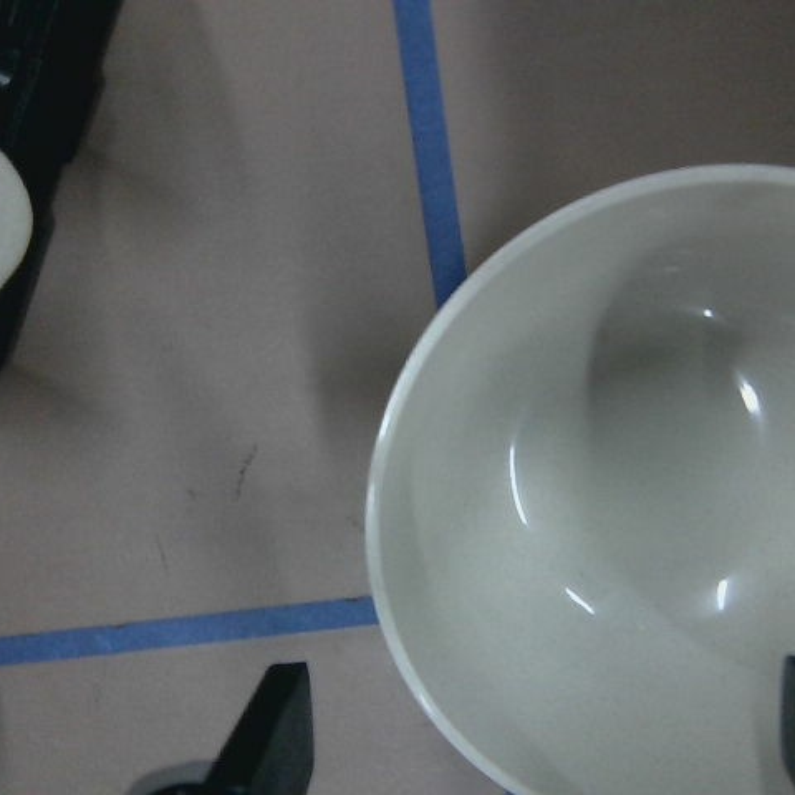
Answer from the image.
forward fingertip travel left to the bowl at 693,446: 7 centimetres
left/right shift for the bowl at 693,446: right by 5 centimetres
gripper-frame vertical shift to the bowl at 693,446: up by 4 centimetres
